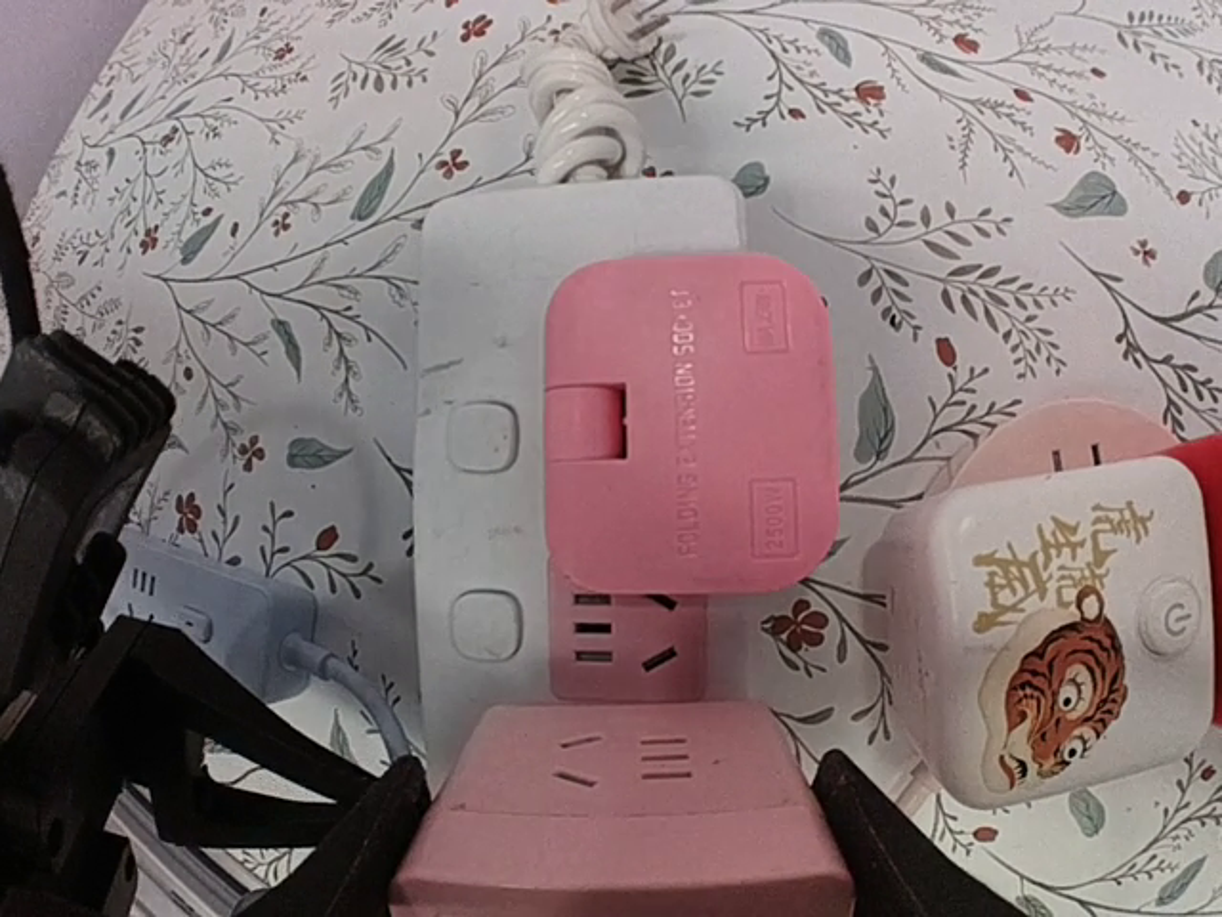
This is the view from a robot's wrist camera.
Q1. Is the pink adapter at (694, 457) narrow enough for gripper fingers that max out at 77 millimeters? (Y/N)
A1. Y

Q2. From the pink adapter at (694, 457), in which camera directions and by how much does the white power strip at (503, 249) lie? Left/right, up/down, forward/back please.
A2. 37 millimeters left, 45 millimeters up, 24 millimeters forward

